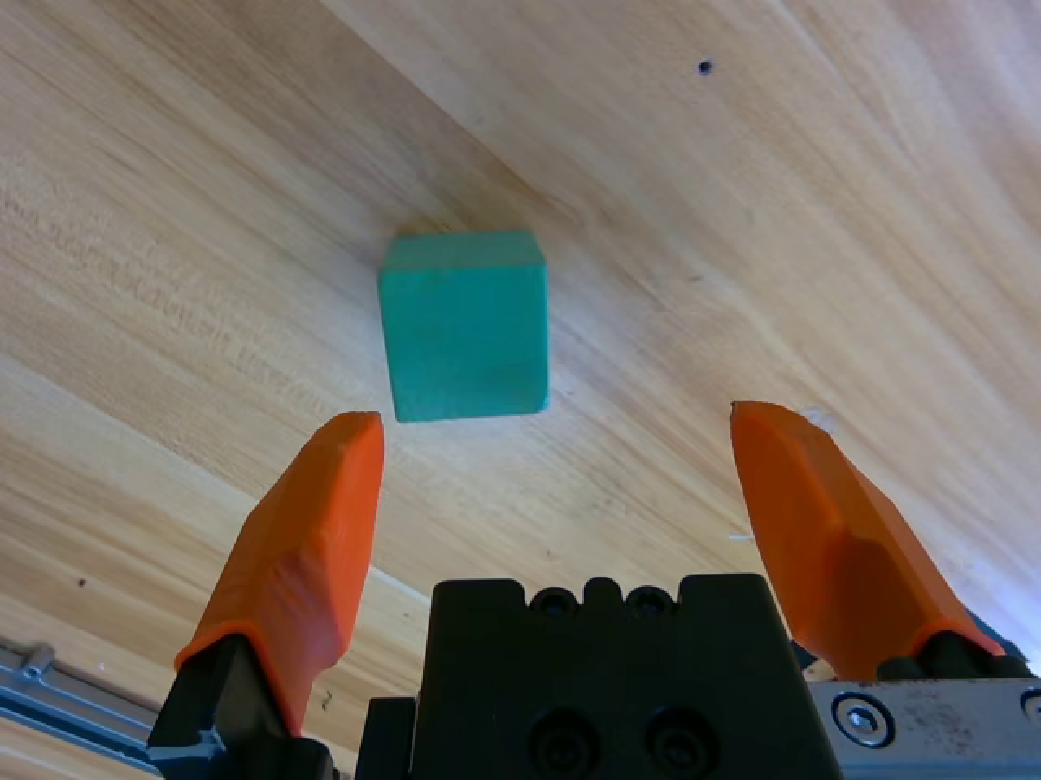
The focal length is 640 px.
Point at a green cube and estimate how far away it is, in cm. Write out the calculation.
Location: (461, 296)
Edge pixels: (385, 331), (546, 320)
Apparent size = √((546 − 385)² + (331 − 320)²) = 161 px
Real size ≈ 3.9 cm
Distance = focal length × real size / apparent size = 640 × 3.9 / 161 = 15.5 cm
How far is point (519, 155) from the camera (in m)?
0.178
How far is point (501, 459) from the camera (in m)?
0.220
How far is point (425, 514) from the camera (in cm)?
22.8
